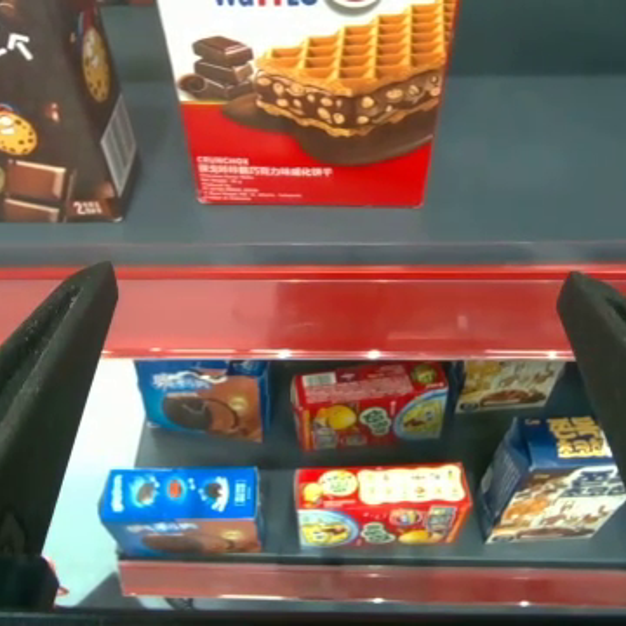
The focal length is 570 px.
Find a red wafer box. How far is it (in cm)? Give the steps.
Position in the image: (402, 503)
Opposite edges: (298, 508), (470, 502)
Size in pixels = √((470 - 298)² + (508 - 502)²) = 172 px
Actual size ≈ 13.9 cm
Distance from the camera = focal length × actual size / size in pixels = 570 × 13.9 / 172 = 46.1 cm
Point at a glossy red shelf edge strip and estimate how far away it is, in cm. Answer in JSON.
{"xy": [171, 579], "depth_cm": 51.1}
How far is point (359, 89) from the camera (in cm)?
18.6
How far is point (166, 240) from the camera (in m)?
0.22
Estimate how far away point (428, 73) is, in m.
0.18
